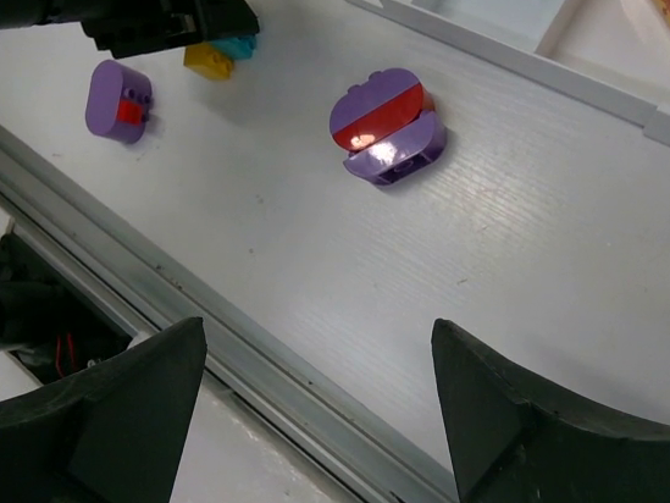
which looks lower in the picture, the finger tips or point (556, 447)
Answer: point (556, 447)
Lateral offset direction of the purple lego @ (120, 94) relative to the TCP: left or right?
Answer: left
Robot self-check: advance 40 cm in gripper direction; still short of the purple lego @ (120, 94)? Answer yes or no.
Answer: no
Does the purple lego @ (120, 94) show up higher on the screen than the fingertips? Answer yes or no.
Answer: yes
